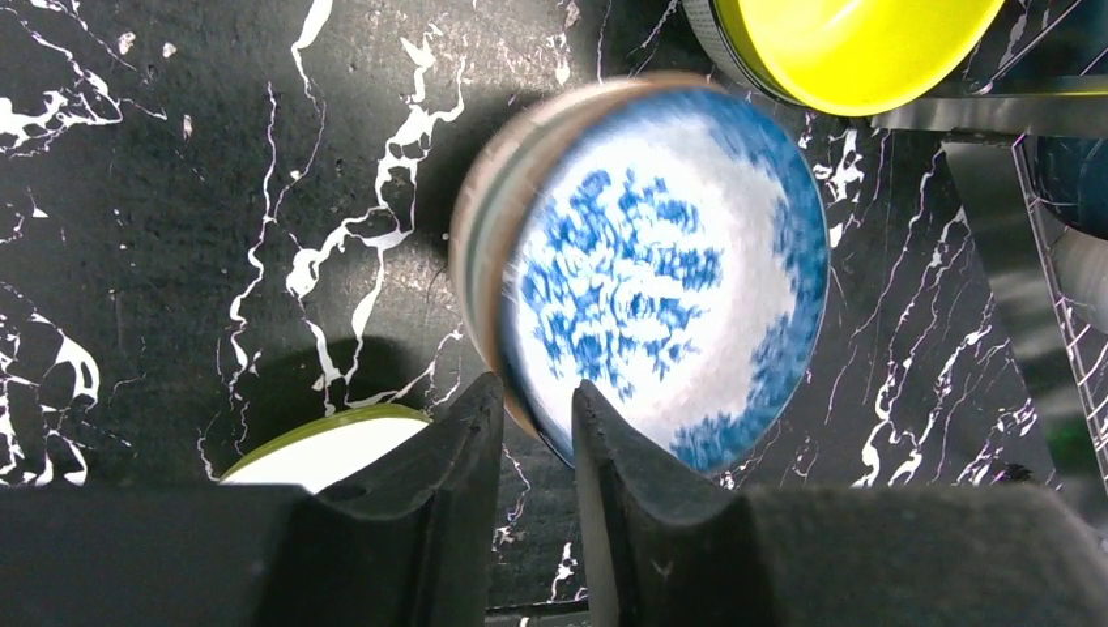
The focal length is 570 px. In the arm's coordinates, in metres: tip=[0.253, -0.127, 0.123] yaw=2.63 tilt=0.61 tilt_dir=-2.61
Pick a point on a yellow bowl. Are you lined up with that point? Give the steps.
Yellow bowl: pixel (856, 55)
Going straight down, the gripper lands at: (523, 370)
Offset right in the picture ≈ 0.142 m
Offset up in the picture ≈ 0.089 m
Picture right, in the arm's axes = (cos(yaw), sin(yaw)) = (cos(2.63), sin(2.63)) = (-0.872, 0.490)
Picture up, in the arm's axes = (-sin(yaw), cos(yaw)) = (-0.490, -0.872)
Move = offset right × picture right + offset up × picture up = 0.142 × (-0.872, 0.490) + 0.089 × (-0.490, -0.872) = (-0.167, -0.008) m
New position = tip + move = (0.253, -0.127) + (-0.167, -0.008) = (0.086, -0.135) m
Distance to move = √((-0.167)² + (-0.008)²) = 0.167 m
Lined up (within 0.02 m)? 0.167 ≥ 0.02, so no
